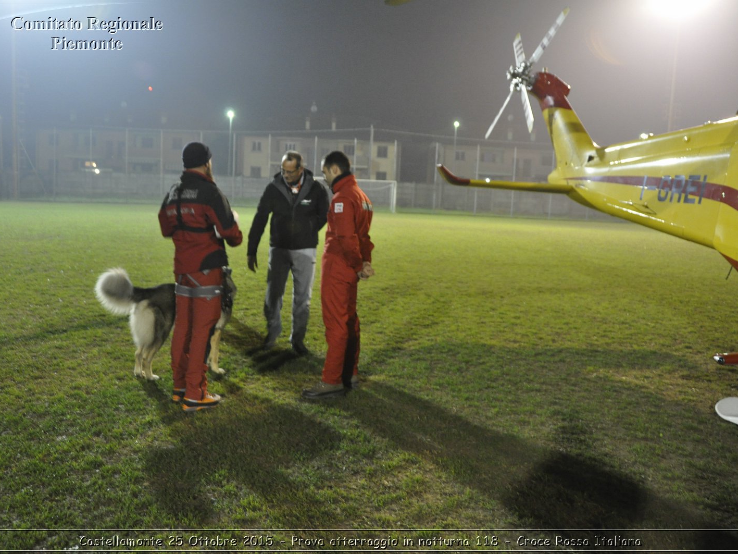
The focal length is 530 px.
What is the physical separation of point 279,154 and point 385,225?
95.6 ft

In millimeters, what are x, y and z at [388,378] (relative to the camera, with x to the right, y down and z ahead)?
(187, 989, 5144)

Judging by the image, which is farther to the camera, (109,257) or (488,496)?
(109,257)

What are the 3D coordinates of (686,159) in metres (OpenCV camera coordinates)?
(3.09, -1.14, 5.16)

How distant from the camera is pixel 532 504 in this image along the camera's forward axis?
3.04 metres

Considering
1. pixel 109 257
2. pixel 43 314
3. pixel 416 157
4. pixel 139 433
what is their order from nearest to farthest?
pixel 139 433
pixel 43 314
pixel 109 257
pixel 416 157

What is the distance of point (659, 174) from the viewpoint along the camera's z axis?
573 centimetres

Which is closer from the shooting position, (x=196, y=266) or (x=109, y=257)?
(x=196, y=266)

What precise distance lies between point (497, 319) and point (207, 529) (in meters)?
5.87

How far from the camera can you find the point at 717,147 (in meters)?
4.80

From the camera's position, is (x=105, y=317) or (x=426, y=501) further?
(x=105, y=317)

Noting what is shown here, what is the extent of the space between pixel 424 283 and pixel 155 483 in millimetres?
7910

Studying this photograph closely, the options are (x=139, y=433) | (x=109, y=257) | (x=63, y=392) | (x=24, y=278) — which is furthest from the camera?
(x=109, y=257)

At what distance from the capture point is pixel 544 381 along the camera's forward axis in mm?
5274

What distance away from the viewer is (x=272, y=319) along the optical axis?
5808 millimetres

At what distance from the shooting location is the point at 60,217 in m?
22.4

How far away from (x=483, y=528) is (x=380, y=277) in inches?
322

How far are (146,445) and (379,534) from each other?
5.86 feet

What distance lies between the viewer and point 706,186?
15.9 feet

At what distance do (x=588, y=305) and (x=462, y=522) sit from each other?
7.06m

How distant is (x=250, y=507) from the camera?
2894mm

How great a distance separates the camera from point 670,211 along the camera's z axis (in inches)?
214

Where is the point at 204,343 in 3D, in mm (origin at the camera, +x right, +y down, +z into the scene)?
(-1317, 529, 4179)
